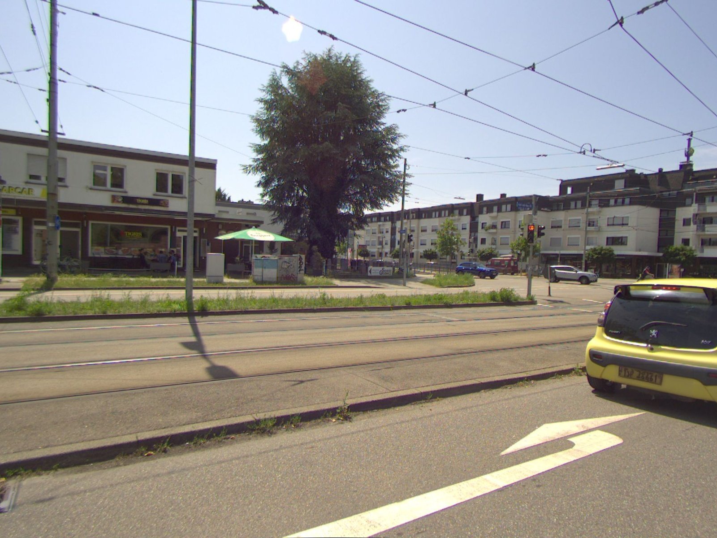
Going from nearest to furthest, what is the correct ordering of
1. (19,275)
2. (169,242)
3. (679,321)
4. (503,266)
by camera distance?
(679,321) < (19,275) < (169,242) < (503,266)

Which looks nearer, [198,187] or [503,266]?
[198,187]

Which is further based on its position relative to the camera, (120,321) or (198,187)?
(198,187)

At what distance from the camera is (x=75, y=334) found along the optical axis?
293 inches

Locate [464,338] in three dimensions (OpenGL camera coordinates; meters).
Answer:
(2.04, -1.28, -8.59)

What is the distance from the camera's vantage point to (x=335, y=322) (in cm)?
1000

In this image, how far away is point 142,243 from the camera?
31.4m

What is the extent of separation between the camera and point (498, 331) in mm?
9620

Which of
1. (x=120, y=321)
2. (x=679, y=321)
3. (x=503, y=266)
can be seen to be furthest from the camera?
(x=503, y=266)

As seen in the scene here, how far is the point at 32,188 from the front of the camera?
22179mm

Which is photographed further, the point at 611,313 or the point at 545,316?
the point at 545,316

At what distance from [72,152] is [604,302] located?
26176mm

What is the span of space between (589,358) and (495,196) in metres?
77.6

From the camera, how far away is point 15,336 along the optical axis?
6.93 m

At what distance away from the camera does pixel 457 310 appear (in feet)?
42.5

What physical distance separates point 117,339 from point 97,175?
90.7 feet

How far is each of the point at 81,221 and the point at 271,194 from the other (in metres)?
15.1

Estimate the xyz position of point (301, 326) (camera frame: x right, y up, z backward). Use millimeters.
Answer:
(-1201, -1147, -9164)

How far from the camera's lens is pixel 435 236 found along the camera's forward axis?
80064mm

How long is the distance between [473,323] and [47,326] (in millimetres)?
8862

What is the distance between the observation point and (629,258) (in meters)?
64.8

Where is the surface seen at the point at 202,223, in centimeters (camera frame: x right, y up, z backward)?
(-1038, 287, -2896)

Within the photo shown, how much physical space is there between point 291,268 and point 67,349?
17889 mm
